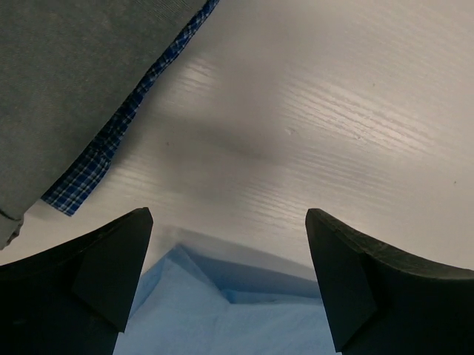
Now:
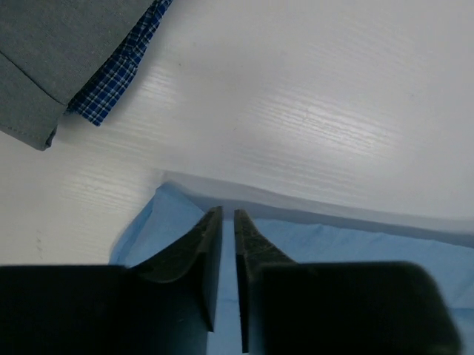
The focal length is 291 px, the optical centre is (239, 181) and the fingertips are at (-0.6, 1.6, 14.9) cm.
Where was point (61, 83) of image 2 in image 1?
[10, 199]
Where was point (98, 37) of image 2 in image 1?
[47, 154]
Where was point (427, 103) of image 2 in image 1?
out of view
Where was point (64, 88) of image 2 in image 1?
[15, 204]
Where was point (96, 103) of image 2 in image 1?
[65, 197]
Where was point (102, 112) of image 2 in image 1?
[72, 206]
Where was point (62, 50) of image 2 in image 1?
[8, 164]
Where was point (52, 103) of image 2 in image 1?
[3, 218]
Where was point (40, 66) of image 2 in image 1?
out of view
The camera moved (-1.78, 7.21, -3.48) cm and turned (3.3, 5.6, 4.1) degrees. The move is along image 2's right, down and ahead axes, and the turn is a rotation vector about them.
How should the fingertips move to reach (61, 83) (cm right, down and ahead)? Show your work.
Same point in image 1: (10, 199)
Lens distortion: small
Without the rotation = (10, 199) rotated by (-3.3, -5.6, -4.1) degrees = (-39, 237)
Parallax in y = 237 - 83 = 154 px
Pixels from centre = 237 - 181 = 56 px
Depth = (focal length × move down - pixels from centre × move ahead) / parallax = (291 × 7.21 - 56 × (-3.48)) / 154 = (2098.11 - (-194.88)) / 154 = 2292.99 / 154 = 14.9 cm
Right of the camera = (x - centre x) × depth / focal length = (61 - 239) × 14.9 / 291 = -9.1 cm
Down from the camera = (y - centre y) × depth / focal length = (83 - 181) × 14.9 / 291 = -5.0 cm
From the fingertips = (right, down, depth) - fingertips = (-9.1, -5.0, 14.9) - (-0.6, 1.6, 14.9) = (-8.5, -6.6, 0.0) cm
Between the fingers? no
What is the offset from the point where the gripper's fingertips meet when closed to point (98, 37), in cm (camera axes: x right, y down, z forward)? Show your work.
Same point in image 1: (47, 154)
Lens distortion: small
Without the rotation = (47, 154) rotated by (-3.3, -5.6, -4.1) degrees = (3, 185)
Parallax in y = 185 - 37 = 148 px
Pixels from centre = 185 - 181 = 4 px
Depth = (focal length × move down - pixels from centre × move ahead) / parallax = (291 × 7.21 - 4 × (-3.48)) / 148 = (2098.11 - (-13.92)) / 148 = 2112.03 / 148 = 14.3 cm
Right of the camera = (x - centre x) × depth / focal length = (98 - 239) × 14.3 / 291 = -6.9 cm
Down from the camera = (y - centre y) × depth / focal length = (37 - 181) × 14.3 / 291 = -7.1 cm
From the fingertips = (right, down, depth) - fingertips = (-6.9, -7.1, 14.3) - (-0.6, 1.6, 14.9) = (-6.3, -8.7, -0.6) cm
Between the fingers? no
